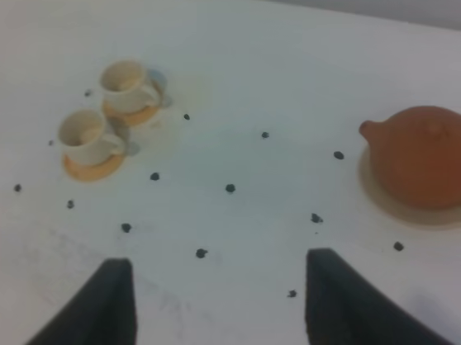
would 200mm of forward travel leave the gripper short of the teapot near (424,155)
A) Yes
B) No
A
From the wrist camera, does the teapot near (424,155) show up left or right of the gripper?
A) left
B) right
B
